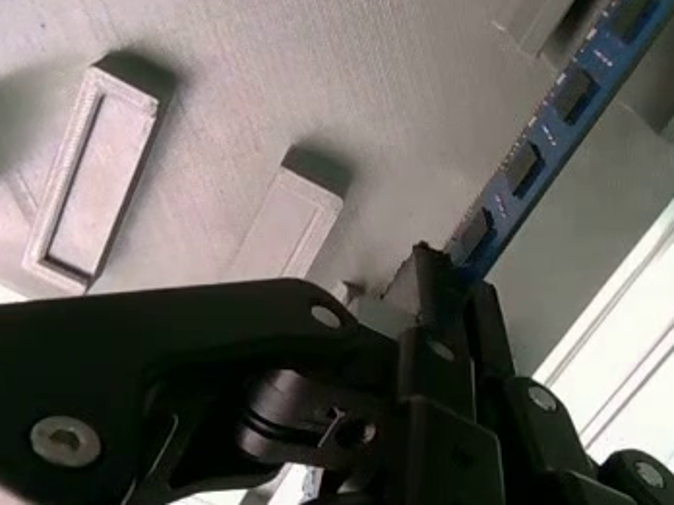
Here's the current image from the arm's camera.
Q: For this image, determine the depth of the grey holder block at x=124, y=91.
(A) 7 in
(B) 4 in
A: (A) 7 in
